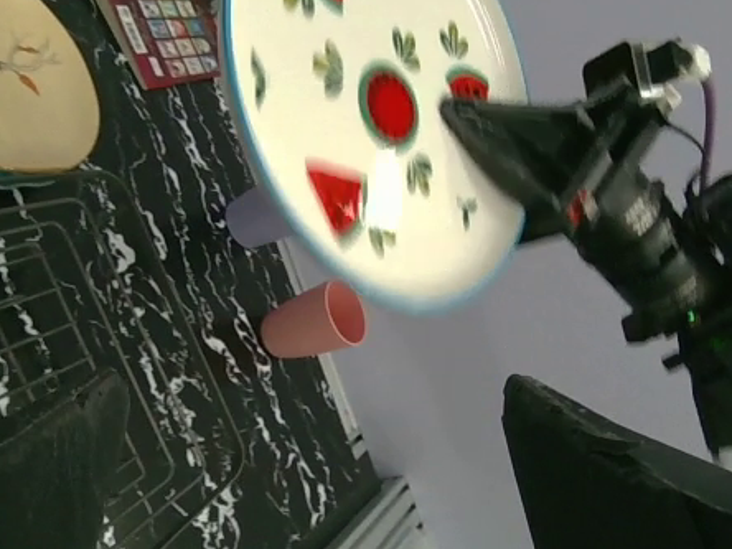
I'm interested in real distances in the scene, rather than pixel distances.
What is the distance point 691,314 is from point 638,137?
0.11 m

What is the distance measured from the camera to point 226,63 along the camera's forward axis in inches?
9.18

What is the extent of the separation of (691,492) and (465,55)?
0.998ft

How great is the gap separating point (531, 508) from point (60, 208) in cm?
53.1

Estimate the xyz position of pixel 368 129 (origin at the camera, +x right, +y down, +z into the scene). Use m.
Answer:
(0.001, -0.066, 0.297)

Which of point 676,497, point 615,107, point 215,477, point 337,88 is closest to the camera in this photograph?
point 676,497

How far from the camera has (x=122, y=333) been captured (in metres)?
0.57

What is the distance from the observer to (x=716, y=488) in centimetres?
8.3

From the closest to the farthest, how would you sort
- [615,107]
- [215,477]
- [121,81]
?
[615,107]
[215,477]
[121,81]

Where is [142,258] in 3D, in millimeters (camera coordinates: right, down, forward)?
(-219, -16, 619)

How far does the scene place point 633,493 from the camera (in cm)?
9.0

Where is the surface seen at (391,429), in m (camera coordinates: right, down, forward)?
(0.035, 0.222, 0.914)

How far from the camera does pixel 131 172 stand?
25.35 inches

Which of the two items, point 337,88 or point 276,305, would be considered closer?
point 337,88

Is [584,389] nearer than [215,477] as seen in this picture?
No

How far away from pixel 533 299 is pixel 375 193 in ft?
1.81

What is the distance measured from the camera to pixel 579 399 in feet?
2.62

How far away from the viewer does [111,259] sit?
1.912ft

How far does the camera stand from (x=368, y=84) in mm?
300

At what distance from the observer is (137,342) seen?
0.58 m

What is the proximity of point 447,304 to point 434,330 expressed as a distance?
566 millimetres

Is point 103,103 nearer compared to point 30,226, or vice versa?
point 30,226

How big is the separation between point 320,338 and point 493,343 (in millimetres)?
255
